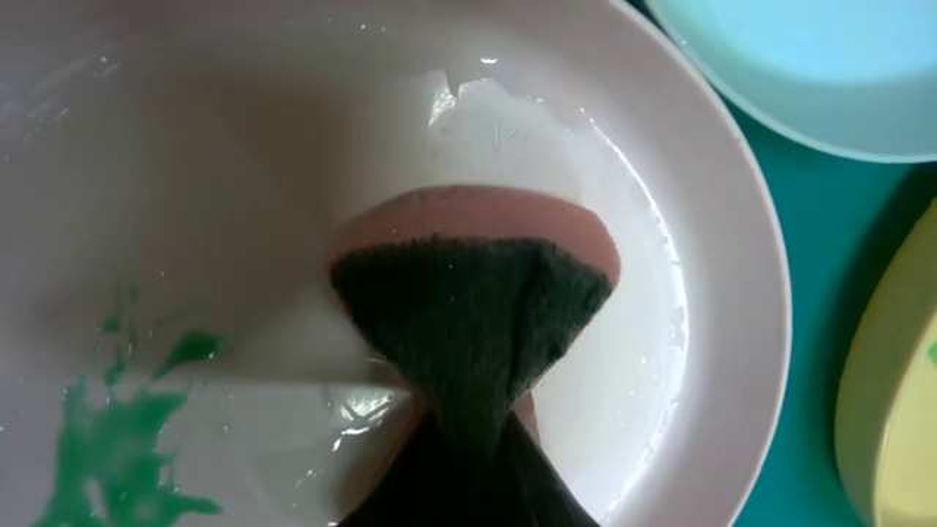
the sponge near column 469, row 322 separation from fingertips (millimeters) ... 30
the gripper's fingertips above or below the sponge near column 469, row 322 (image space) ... below
